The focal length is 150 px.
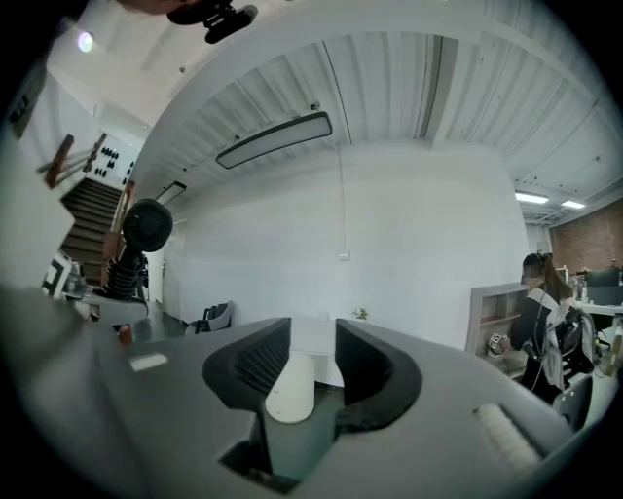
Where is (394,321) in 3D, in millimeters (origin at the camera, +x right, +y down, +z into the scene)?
(650, 585, 1011)

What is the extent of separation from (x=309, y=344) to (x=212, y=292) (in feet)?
5.297

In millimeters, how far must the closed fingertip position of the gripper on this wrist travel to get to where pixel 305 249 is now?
1269

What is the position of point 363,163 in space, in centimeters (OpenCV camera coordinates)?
(51.2, -85.3, 132.7)

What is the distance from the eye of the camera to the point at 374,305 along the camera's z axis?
1.092m

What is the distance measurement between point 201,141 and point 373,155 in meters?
1.892

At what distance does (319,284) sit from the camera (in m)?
1.272

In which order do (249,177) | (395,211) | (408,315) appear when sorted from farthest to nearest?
(249,177)
(395,211)
(408,315)

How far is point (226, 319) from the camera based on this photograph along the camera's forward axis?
1311 mm

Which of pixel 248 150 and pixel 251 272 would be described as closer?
pixel 248 150

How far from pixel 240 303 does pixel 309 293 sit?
85.8 centimetres

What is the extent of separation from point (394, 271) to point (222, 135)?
83.27 inches

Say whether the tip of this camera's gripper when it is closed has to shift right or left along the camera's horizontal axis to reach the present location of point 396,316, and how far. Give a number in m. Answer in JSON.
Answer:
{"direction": "right", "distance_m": 0.671}

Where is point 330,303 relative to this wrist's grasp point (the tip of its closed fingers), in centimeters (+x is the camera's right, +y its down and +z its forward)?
(15.7, 42.9, 110.5)

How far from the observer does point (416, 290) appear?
3.273 ft

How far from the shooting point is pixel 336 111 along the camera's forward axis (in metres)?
1.018

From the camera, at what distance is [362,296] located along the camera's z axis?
44.72 inches

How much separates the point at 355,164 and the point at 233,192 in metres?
1.691

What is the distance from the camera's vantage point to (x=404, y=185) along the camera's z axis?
1.158m

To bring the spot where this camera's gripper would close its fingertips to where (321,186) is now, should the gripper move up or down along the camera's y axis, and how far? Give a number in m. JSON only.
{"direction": "up", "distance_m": 0.674}

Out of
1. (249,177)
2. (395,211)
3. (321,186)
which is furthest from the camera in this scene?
(249,177)

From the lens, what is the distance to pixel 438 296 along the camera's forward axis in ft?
3.030

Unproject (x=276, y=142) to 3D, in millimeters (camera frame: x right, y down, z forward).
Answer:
(-293, -851, 1029)

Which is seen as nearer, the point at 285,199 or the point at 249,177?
the point at 285,199

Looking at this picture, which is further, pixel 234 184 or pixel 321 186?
pixel 234 184

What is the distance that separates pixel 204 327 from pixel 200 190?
239.8 centimetres

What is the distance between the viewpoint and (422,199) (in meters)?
1.086
